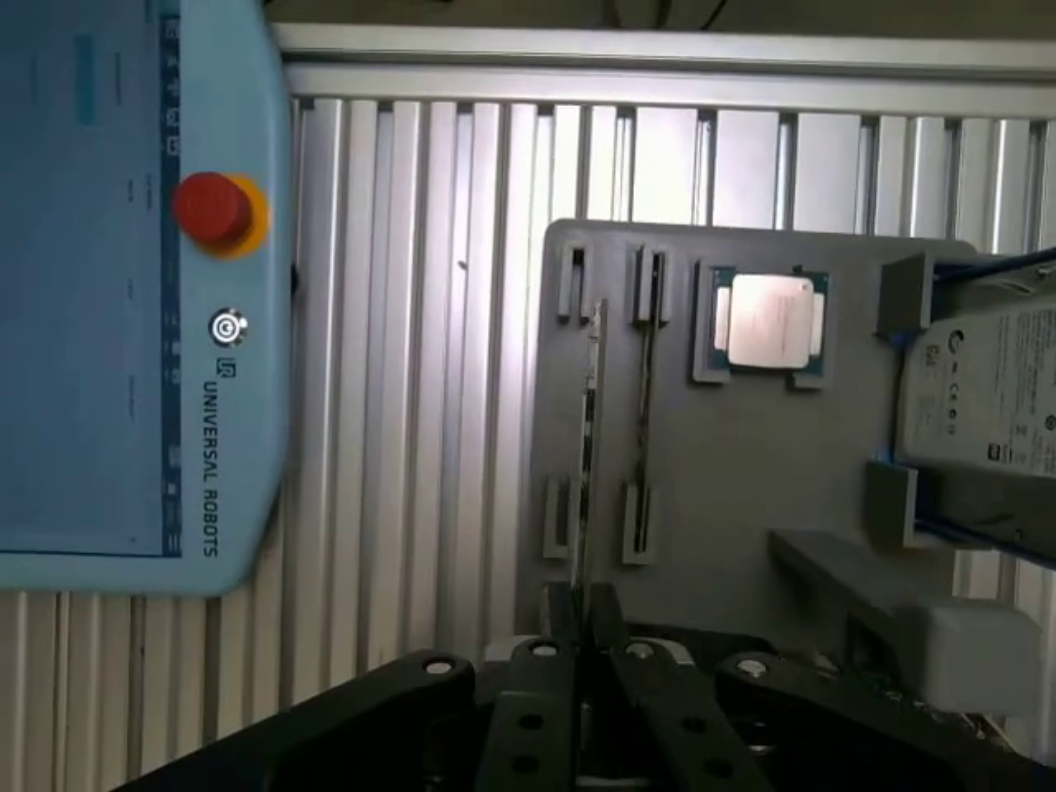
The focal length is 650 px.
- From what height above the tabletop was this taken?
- It's 321 mm up.
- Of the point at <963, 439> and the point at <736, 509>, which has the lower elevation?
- It's the point at <736, 509>.
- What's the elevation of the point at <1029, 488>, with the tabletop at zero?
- Its height is 89 mm.
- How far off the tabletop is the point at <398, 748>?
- It's 231 mm up.
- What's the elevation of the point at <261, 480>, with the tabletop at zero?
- It's 40 mm up.
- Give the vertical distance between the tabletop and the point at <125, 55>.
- Its height is 46 mm.
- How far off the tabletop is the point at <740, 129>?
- It's 0 mm up.
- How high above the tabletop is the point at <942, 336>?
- It's 36 mm up.
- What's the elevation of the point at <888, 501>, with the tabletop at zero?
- It's 23 mm up.
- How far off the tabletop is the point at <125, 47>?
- Its height is 46 mm.
